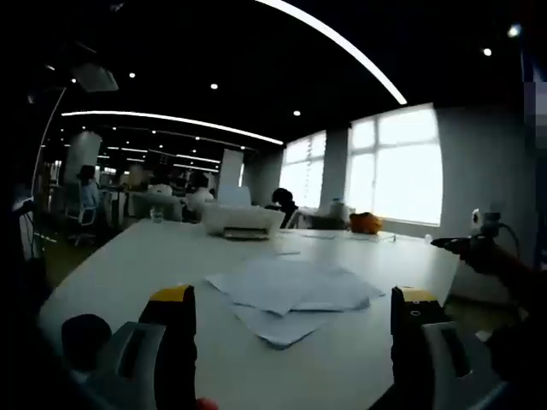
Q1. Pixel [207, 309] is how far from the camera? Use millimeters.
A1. The distance between the lens and pixel [207, 309] is 246 mm.

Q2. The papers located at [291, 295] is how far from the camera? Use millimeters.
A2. The distance between the lens and the papers located at [291, 295] is 354 mm.

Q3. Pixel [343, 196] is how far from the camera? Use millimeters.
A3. The distance between the lens and pixel [343, 196] is 3154 mm.

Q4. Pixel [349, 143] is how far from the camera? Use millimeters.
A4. The distance between the lens and pixel [349, 143] is 3144 mm.

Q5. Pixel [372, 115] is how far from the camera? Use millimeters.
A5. The distance between the lens and pixel [372, 115] is 2688 mm.

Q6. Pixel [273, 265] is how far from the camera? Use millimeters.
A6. The distance between the lens and pixel [273, 265] is 532 mm.

